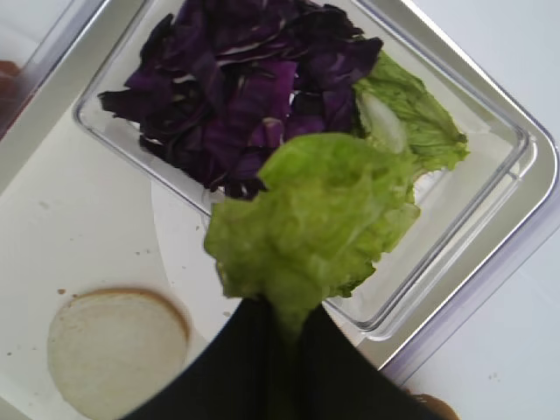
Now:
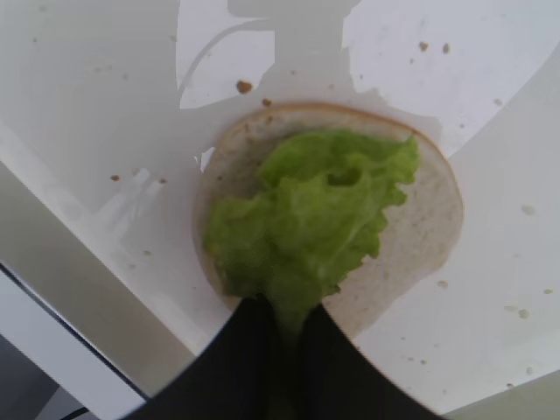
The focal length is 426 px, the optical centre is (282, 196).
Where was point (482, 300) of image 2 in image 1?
hidden
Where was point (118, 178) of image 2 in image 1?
[9, 355]
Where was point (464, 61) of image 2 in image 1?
[157, 255]
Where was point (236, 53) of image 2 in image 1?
[51, 279]
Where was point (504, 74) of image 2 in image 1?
[178, 255]
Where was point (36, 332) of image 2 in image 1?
out of view
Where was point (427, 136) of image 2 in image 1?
[157, 292]
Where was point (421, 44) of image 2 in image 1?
[134, 252]
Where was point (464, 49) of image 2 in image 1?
[155, 250]
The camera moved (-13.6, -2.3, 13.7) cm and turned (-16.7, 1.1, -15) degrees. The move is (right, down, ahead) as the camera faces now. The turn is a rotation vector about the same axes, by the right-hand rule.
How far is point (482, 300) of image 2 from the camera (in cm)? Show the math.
Same point in image 1: hidden, so can't triangulate
Depth ≈ 16.7 cm
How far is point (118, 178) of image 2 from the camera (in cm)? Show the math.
Same point in image 1: (9, 355)
Lens distortion: small
With the camera's turn undone = (9, 355) rotated by (16.7, -1.1, 15) degrees = (-7, 153)
Shift in x = -7 − 118 = -125 px
Pixels from centre = -7 − 282 = -289 px
Depth = (focal length × move right − pixels from centre × move ahead) / shift = (426 × (-13.6) − (-289) × 13.7) / (-125) = (-5793.6 − (-3959.3)) / (-125) = -1834.3 / (-125) = 14.7 cm
